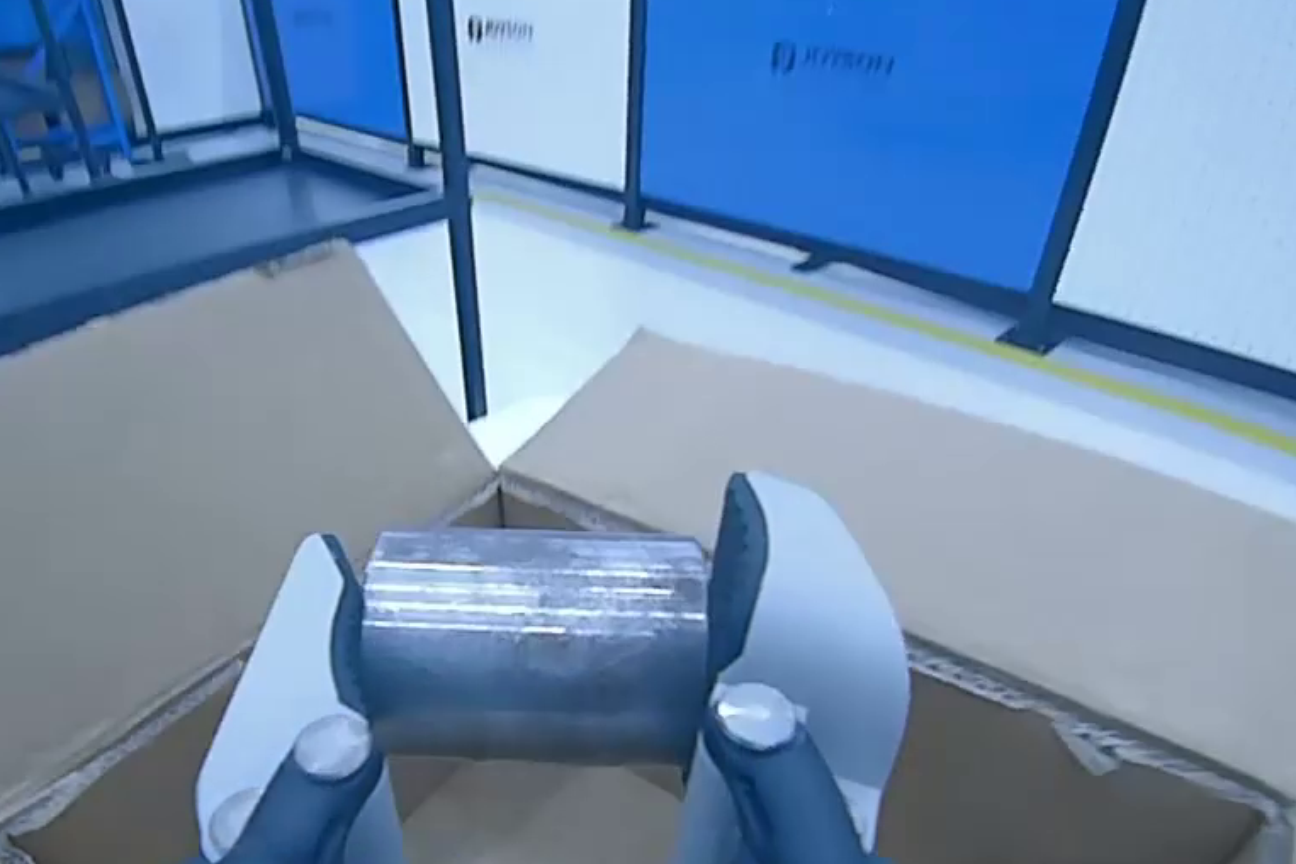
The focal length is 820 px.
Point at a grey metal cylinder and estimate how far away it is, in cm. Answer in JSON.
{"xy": [534, 652], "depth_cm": 11.3}
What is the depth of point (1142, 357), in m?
2.135
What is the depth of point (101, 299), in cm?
62.4
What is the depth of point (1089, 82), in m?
1.920
